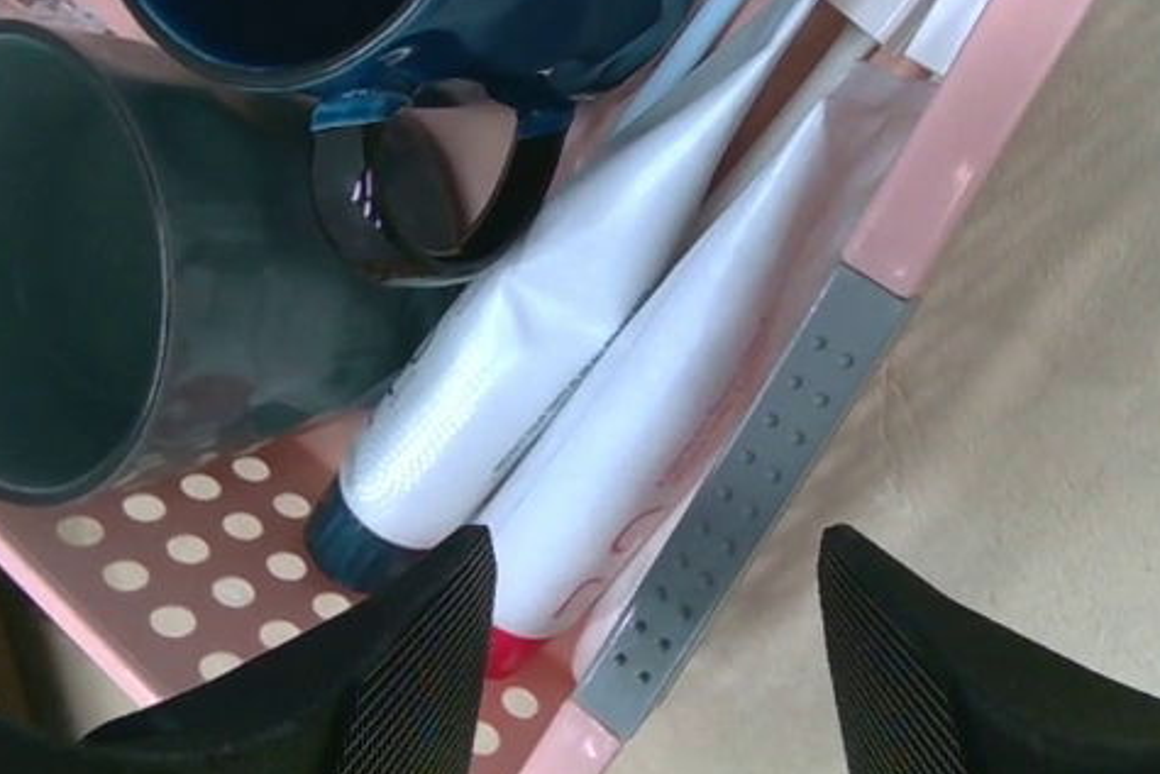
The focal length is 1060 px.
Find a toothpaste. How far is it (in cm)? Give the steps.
Location: (528, 325)
Opposite edges: (536, 226), (636, 304)
Size in the image = √((636 - 536)² + (304 - 226)²) = 127 px
Actual size ≈ 2.5 cm
Depth = focal length × actual size / size in the image = 1060 × 2.5 / 127 = 20.9 cm
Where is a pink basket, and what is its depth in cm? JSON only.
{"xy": [169, 572], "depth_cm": 22.2}
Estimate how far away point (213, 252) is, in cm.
18.4
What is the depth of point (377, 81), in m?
0.166
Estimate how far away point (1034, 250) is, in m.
0.208
